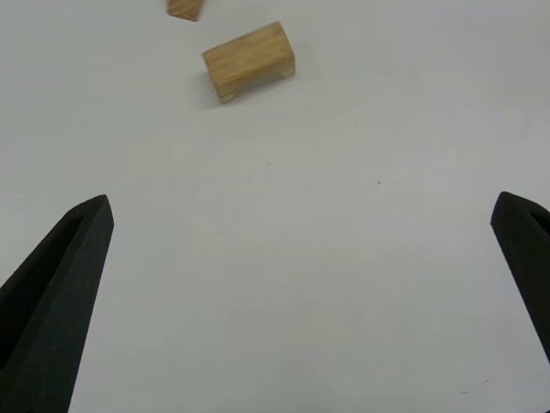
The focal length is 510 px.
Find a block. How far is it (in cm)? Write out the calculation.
Pixel: (253, 58)
Edge pixels: (211, 78), (290, 45)
Size in pixels = √((290 − 211)² + (78 − 45)²) = 86 px
True size ≈ 5.9 cm
Distance from the camera = focal length × true size ÷ size in pixels = 510 × 5.9 ÷ 86 = 35.0 cm
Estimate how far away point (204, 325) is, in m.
0.356
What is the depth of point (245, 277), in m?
0.359
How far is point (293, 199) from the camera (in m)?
0.364
